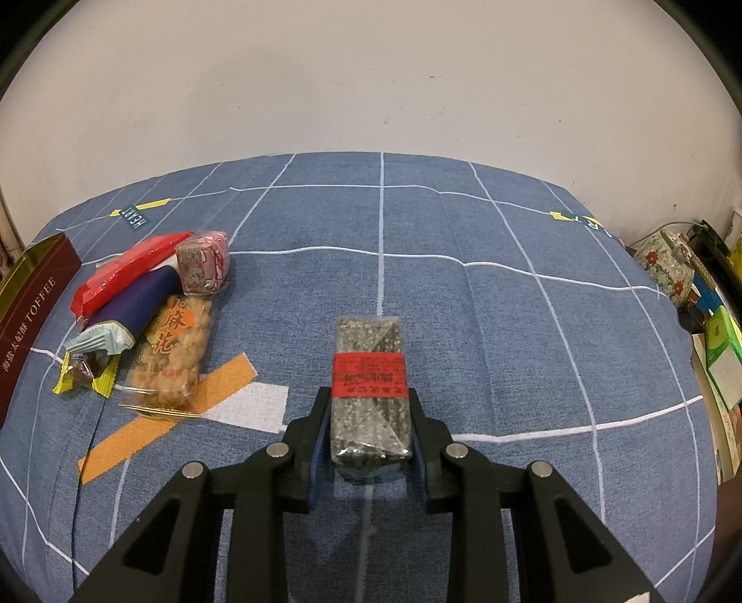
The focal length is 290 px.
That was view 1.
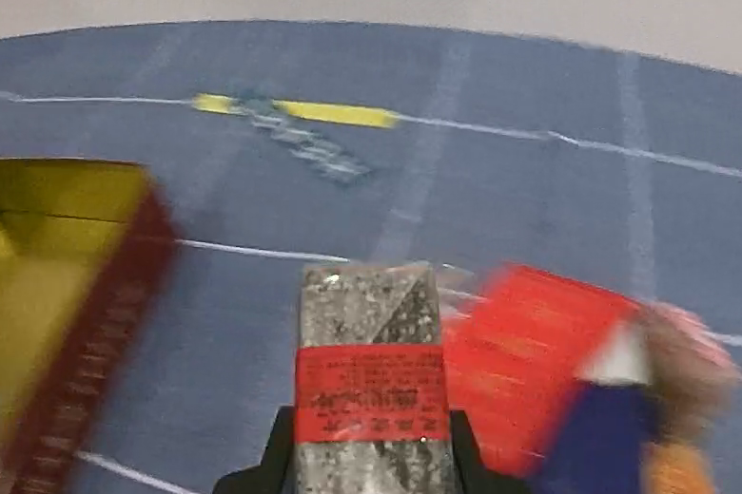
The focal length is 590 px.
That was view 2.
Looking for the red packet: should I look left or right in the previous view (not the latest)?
Left

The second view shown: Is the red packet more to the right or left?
Right

